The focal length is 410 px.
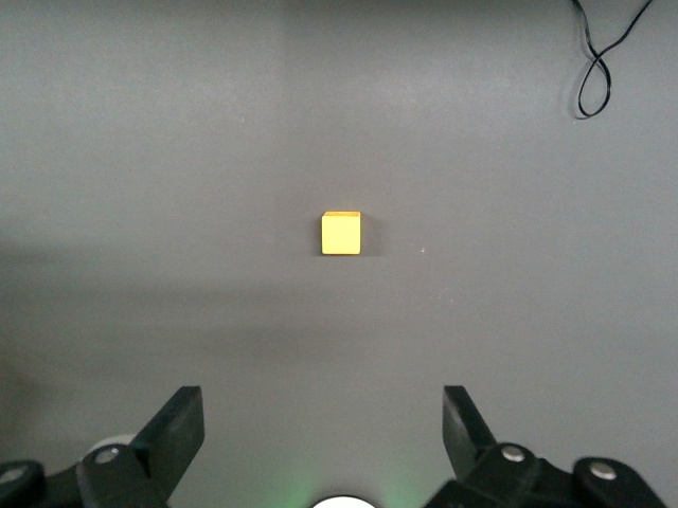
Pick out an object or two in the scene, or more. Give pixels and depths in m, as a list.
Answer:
- block (342, 232): 0.537 m

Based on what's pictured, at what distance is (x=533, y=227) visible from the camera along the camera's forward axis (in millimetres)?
570

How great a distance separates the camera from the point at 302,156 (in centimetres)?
56.4

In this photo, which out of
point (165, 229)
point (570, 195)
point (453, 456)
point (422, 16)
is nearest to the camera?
point (453, 456)

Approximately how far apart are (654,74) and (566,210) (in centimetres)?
19.5

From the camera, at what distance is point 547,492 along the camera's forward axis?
9.8 centimetres

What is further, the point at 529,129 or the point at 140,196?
the point at 140,196

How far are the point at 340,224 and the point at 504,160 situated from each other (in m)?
0.240

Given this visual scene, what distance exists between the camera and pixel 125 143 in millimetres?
571

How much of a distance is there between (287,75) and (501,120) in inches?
11.39

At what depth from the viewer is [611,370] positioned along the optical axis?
0.613 metres

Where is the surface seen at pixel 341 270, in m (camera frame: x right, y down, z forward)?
(0.000, 0.022, 0.598)

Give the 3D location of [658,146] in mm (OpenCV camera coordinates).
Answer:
(419, -145, 538)

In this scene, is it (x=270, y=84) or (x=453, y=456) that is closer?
(x=453, y=456)

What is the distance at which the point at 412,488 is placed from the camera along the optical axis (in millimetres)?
677

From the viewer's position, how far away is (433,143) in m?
0.551

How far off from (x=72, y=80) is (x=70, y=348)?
15.94 inches

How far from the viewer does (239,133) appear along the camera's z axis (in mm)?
561
